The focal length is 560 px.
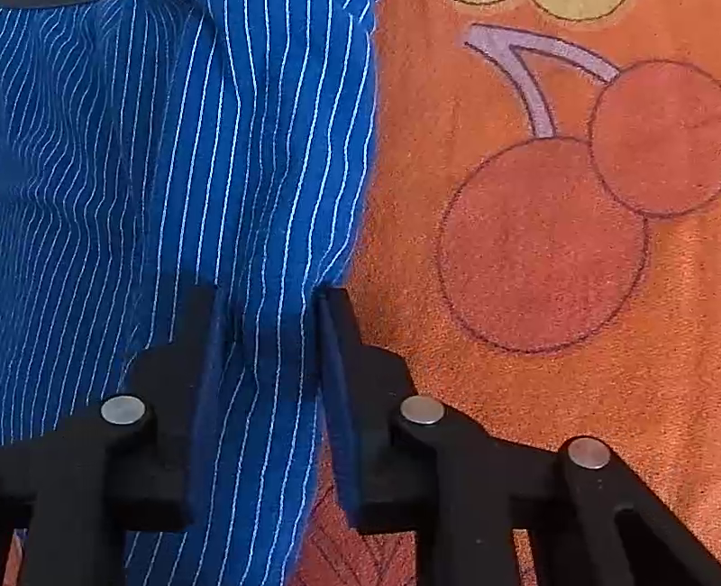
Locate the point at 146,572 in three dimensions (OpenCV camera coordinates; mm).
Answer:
(-47, 71, 118)

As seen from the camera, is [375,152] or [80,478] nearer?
[80,478]

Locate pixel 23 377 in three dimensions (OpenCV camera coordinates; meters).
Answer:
(-0.109, 0.034, 0.161)

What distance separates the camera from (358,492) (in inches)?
3.00

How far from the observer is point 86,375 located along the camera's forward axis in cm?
15.0

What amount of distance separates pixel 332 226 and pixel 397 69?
4.8cm

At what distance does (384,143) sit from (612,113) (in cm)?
5.7

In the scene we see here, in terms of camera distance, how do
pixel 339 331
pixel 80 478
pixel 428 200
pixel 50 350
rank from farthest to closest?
pixel 50 350 → pixel 428 200 → pixel 339 331 → pixel 80 478

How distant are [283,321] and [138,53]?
0.316ft

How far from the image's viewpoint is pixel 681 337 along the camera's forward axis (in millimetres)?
103

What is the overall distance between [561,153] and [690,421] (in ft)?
0.22

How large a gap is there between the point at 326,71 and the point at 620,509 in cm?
10.9

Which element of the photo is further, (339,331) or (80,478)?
(339,331)

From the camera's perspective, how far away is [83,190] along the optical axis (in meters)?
0.16

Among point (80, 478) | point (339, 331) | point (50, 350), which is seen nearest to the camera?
point (80, 478)

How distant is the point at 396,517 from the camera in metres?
0.08

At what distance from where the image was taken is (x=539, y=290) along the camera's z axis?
0.12 metres

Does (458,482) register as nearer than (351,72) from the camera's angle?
Yes

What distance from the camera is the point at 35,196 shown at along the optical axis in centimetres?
16.9

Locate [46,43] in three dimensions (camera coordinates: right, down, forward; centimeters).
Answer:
(-11.9, -9.2, 17.2)

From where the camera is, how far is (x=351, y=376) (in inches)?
3.77

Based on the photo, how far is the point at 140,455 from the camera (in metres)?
0.07

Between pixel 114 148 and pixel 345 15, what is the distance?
82 millimetres
